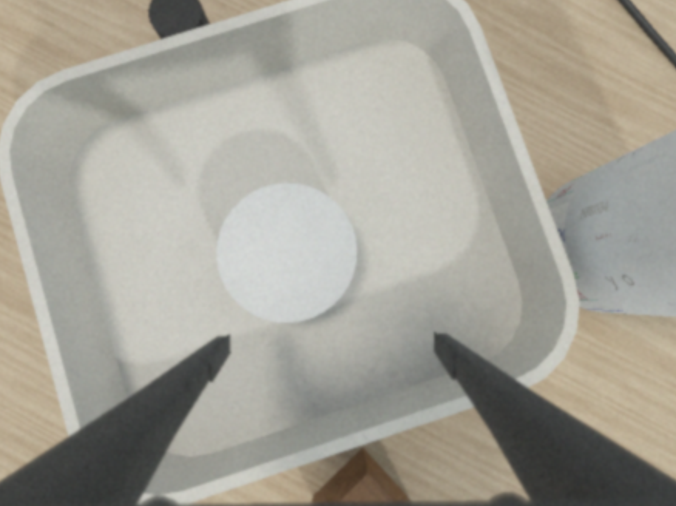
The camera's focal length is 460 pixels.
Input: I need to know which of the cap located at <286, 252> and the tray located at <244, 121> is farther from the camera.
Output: tray
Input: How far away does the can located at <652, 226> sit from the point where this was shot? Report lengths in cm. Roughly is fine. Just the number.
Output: 14
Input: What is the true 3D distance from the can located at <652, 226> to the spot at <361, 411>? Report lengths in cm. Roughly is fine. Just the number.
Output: 13
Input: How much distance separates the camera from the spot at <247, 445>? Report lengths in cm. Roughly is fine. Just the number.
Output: 21
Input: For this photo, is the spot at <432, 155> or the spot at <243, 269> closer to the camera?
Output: spot at <243, 269>
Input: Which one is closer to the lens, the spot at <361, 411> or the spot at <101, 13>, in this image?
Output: spot at <361, 411>
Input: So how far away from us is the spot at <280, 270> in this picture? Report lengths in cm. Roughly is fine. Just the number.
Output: 19
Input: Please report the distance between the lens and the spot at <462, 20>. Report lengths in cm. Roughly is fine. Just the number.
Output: 19
